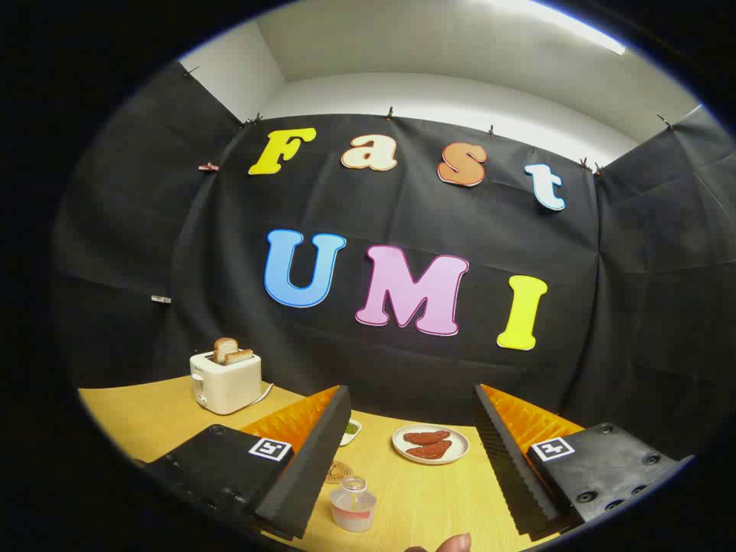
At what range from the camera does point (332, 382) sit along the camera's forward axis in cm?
79.5

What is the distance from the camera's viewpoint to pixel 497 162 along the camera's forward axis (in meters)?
0.839

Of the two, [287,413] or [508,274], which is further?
[508,274]

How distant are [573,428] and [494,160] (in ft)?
3.590

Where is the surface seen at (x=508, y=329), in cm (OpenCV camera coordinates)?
(45.8, 20.3, 71.7)

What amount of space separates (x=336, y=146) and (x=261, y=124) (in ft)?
2.154

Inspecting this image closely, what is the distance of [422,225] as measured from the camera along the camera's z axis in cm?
83.6

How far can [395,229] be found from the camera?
0.850 meters

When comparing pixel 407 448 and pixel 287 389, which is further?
pixel 287 389

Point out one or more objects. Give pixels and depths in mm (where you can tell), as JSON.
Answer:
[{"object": "yellow wooden table", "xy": [149, 418]}, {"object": "small clear cup", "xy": [353, 504]}, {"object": "small white dish", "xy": [351, 431]}, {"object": "round white plate", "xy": [401, 441], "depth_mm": 483}, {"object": "cream toaster", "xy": [225, 381], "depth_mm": 499}, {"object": "round woven coaster", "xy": [338, 471]}]

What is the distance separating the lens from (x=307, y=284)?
871 mm

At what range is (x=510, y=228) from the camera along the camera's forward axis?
77.9 centimetres

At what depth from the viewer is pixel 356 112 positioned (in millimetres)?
1051

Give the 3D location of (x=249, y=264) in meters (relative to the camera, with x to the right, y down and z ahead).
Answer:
(-0.482, -0.058, 0.937)

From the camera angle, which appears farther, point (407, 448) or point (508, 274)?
point (508, 274)

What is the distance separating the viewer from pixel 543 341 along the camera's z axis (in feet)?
2.239

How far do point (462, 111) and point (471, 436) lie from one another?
1.586 meters

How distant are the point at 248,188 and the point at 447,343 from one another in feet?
3.674
